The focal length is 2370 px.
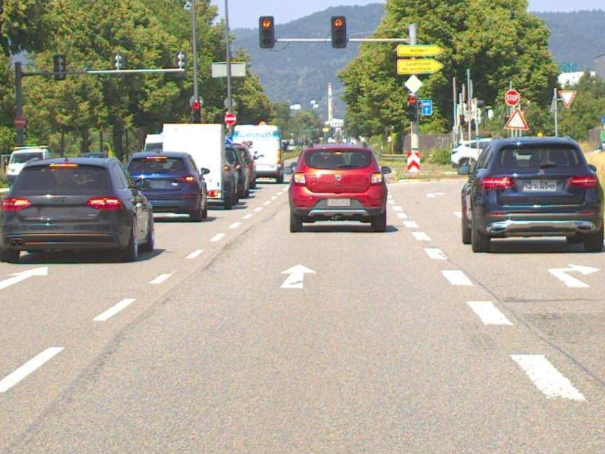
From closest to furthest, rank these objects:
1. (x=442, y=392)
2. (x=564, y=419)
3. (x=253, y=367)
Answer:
1. (x=564, y=419)
2. (x=442, y=392)
3. (x=253, y=367)

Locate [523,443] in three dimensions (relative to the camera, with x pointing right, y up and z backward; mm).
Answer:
(1123, -1092, -12046)

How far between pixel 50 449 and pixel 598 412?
3372 millimetres

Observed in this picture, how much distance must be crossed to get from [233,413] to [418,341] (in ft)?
16.6

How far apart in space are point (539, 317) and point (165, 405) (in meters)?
7.49

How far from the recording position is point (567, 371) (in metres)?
15.8

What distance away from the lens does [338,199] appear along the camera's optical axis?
40883 millimetres

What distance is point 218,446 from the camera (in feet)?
39.1

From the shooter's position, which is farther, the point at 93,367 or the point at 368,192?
the point at 368,192

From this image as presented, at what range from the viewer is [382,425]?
506 inches

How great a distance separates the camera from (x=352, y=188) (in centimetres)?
4093

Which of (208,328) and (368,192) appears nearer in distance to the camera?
(208,328)

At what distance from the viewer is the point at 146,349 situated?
17455 millimetres

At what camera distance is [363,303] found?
22.6 metres

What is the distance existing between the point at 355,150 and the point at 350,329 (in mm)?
21958

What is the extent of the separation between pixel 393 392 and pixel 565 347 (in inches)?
140

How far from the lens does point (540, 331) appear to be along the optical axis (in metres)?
19.3

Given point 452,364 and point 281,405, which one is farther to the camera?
point 452,364

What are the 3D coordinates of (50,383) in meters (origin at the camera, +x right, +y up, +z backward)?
(-1.60, -0.98, -15.11)

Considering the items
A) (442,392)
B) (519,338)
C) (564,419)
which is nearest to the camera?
(564,419)

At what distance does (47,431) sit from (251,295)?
1139 cm

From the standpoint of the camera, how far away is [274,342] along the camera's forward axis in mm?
18212

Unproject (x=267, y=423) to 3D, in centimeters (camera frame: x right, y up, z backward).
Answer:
(-19, -106, -1294)
